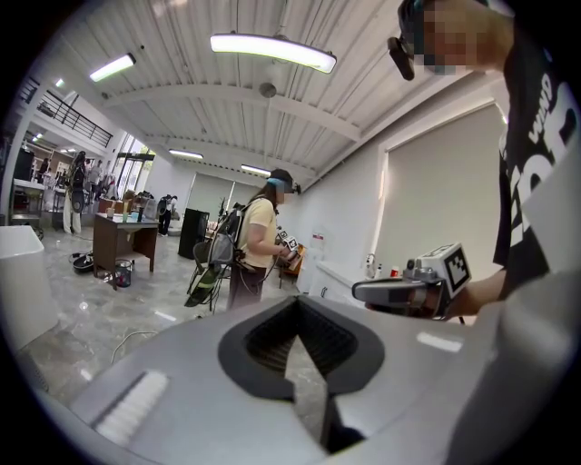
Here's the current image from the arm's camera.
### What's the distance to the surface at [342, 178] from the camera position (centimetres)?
249.6 centimetres.

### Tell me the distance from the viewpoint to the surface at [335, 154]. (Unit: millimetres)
2585 millimetres.

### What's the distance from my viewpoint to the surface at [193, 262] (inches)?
92.3 inches.

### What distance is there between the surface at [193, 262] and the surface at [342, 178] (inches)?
133.5 inches.

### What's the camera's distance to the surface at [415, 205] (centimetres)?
114.0 centimetres.

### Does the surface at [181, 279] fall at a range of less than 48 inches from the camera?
No.

